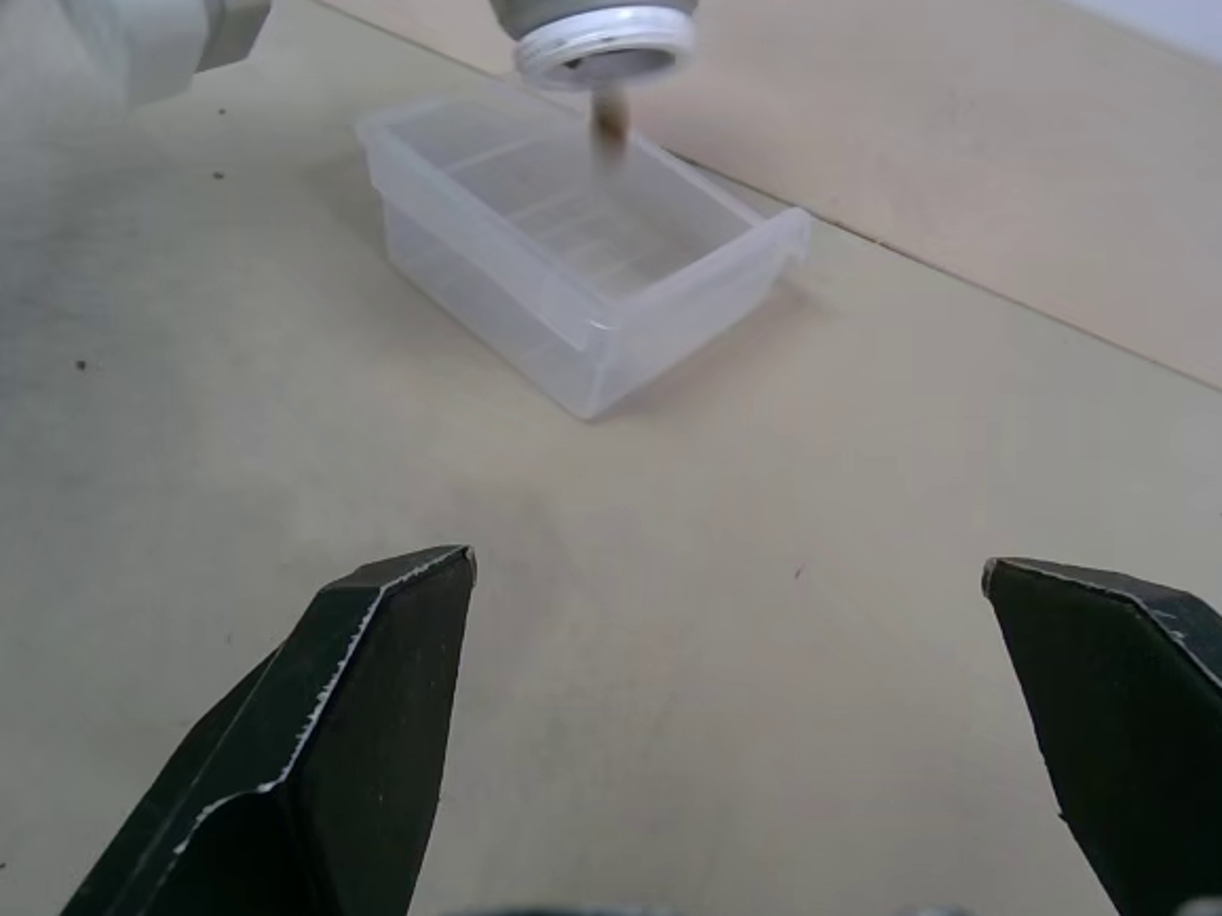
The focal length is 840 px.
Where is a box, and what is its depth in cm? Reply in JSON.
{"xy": [581, 243], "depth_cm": 27.6}
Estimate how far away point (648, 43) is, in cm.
20.4
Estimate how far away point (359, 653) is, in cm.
6.8
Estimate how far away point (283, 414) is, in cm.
21.6
